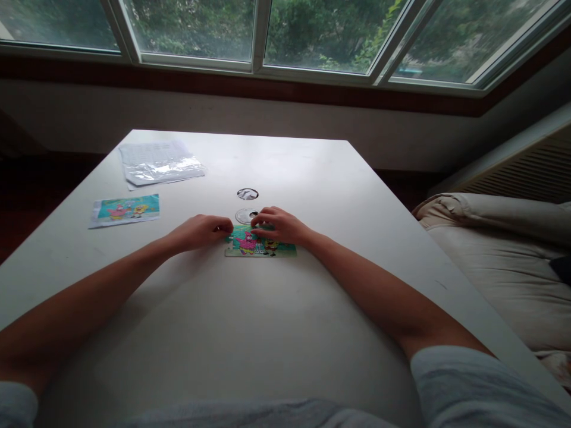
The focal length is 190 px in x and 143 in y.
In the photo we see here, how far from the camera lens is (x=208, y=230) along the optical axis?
323 mm

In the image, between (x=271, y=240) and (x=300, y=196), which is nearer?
(x=271, y=240)

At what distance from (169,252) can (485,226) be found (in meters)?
1.665

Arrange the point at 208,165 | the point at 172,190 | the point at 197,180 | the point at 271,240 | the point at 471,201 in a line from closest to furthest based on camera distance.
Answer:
the point at 271,240 < the point at 172,190 < the point at 197,180 < the point at 208,165 < the point at 471,201

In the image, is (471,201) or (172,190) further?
(471,201)

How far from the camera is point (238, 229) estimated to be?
419 mm

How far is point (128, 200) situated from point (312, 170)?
578 mm

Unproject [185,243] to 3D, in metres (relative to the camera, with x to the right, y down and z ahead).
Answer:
(-0.170, 0.067, 0.292)

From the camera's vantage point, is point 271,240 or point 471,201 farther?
point 471,201

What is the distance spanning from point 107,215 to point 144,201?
0.092 m

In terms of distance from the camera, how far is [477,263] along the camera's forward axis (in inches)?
47.39

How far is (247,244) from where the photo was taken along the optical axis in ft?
1.306

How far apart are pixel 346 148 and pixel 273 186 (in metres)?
0.469

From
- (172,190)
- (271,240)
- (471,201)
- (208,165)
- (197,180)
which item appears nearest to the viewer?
(271,240)

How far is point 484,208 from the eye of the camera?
1245mm

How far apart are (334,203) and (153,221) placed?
0.484 meters

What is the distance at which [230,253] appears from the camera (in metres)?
0.375

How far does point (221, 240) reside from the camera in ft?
1.246

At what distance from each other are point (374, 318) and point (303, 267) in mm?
142

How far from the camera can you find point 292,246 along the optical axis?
42.1cm

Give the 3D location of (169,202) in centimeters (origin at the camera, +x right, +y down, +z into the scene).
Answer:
(-29.9, -4.0, 43.4)

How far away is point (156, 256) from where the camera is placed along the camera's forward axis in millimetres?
260

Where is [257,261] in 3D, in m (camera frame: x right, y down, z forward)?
(-0.057, 0.129, 0.375)
